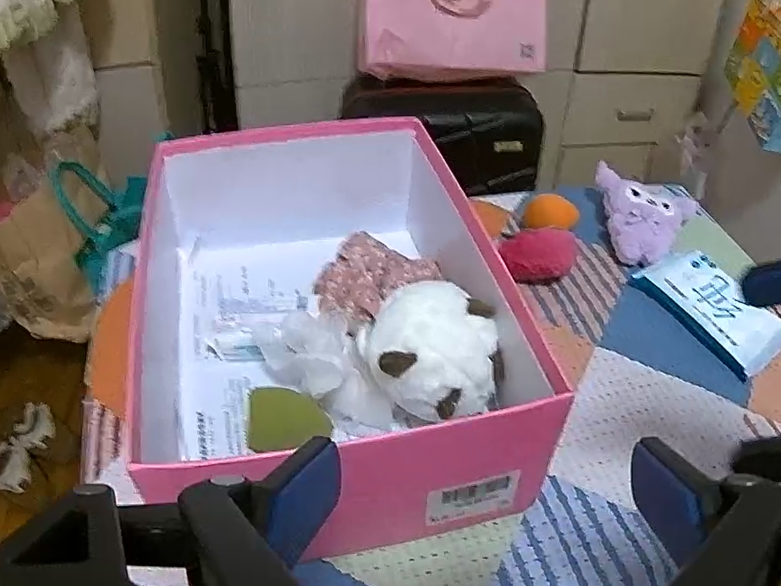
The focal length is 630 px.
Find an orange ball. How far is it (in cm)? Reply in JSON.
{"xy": [549, 212], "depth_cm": 53.7}
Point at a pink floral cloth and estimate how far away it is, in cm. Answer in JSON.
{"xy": [371, 274], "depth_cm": 42.8}
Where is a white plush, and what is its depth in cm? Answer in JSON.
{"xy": [431, 355], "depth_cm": 33.7}
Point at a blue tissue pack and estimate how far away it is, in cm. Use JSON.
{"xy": [714, 312], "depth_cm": 48.2}
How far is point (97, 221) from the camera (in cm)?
101.7
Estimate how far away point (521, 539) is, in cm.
34.0
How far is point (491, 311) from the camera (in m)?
0.36
